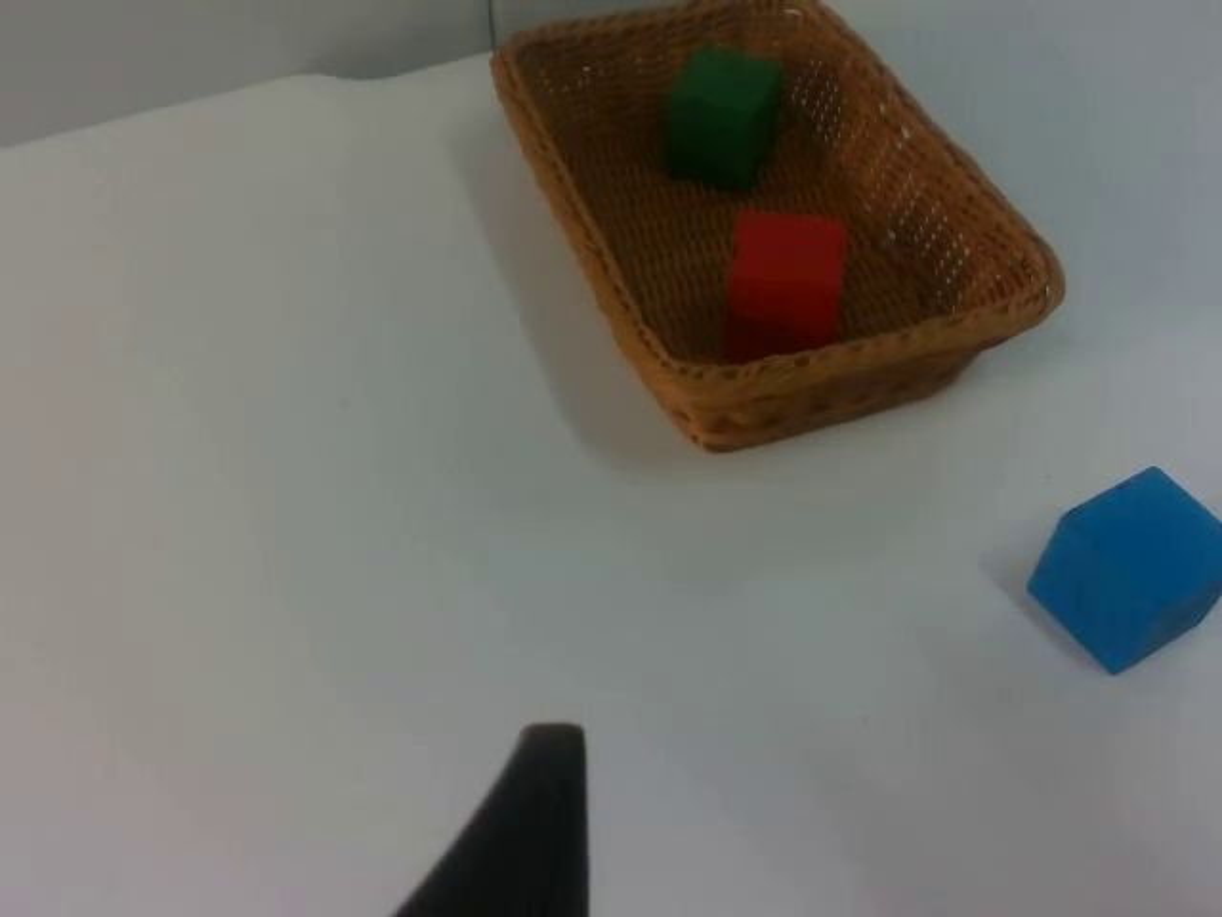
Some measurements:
> From the camera, which is not to the right of the other, the red cube @ column 787, row 272 or the blue cube @ column 1131, row 564?
the red cube
> Rotate the picture 90 degrees clockwise. Does the green cube @ column 722, row 104 end up above or below the blue cube @ column 1131, row 564?
above
